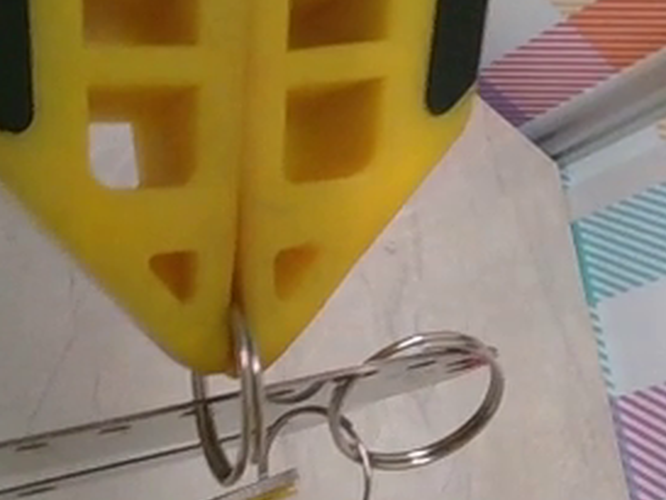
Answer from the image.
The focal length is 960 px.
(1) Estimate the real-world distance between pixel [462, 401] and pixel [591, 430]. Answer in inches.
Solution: 6.5 in
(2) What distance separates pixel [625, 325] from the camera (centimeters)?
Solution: 80.7 cm
